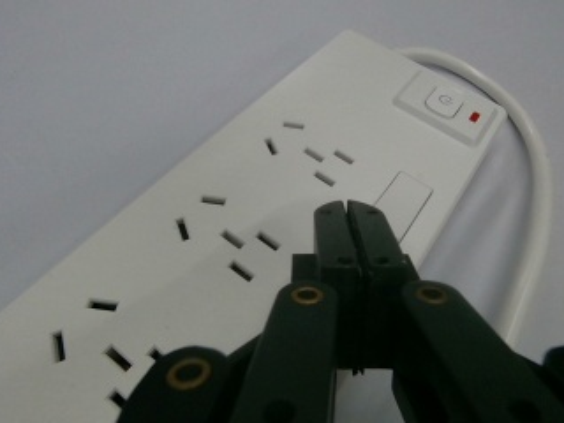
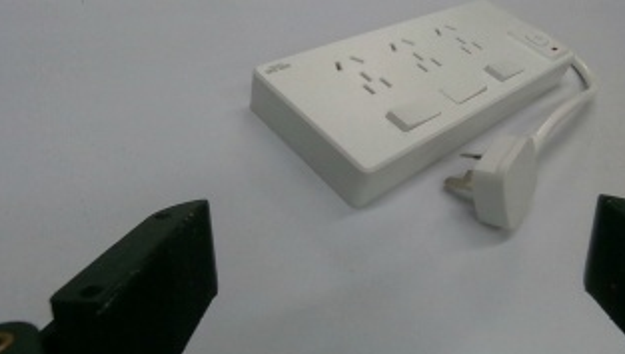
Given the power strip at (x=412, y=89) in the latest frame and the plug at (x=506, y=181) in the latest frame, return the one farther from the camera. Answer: Of the pair the power strip at (x=412, y=89) in the latest frame and the plug at (x=506, y=181) in the latest frame, the one farther out is the power strip.
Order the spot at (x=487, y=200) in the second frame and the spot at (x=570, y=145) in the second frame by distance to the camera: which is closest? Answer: When the spot at (x=487, y=200) in the second frame and the spot at (x=570, y=145) in the second frame are compared by distance to the camera, the closer is the spot at (x=487, y=200) in the second frame.
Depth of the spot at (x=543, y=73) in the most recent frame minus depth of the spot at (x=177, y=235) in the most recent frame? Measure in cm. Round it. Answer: Measured from the camera, the spot at (x=543, y=73) in the most recent frame sits behind the spot at (x=177, y=235) in the most recent frame by 18 cm.
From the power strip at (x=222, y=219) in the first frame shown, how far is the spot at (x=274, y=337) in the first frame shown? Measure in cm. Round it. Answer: As the crow flies, the power strip at (x=222, y=219) in the first frame shown to the spot at (x=274, y=337) in the first frame shown is 7 cm.
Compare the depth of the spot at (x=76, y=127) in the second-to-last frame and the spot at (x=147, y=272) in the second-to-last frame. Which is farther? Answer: When the spot at (x=76, y=127) in the second-to-last frame and the spot at (x=147, y=272) in the second-to-last frame are compared by camera distance, the farther is the spot at (x=76, y=127) in the second-to-last frame.
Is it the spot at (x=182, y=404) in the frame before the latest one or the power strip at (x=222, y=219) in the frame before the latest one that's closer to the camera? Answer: Of the spot at (x=182, y=404) in the frame before the latest one and the power strip at (x=222, y=219) in the frame before the latest one, the camera is closer to the spot at (x=182, y=404) in the frame before the latest one.
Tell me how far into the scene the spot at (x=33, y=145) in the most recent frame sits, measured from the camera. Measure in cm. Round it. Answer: The spot at (x=33, y=145) in the most recent frame appears at a camera distance of 20 cm.
